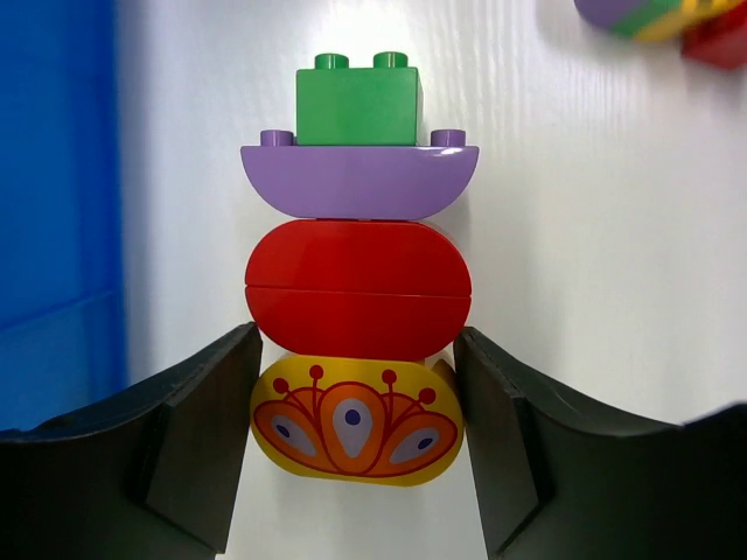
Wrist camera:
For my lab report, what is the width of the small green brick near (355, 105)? 1.9 centimeters
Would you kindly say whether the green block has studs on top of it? Yes, the green block has two studs on top.
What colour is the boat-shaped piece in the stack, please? Purple.
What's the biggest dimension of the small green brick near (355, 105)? 3.2 centimeters
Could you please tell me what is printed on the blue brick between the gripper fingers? That brick is yellow, with an orange petal-like pattern.
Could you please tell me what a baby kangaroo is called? A joey.
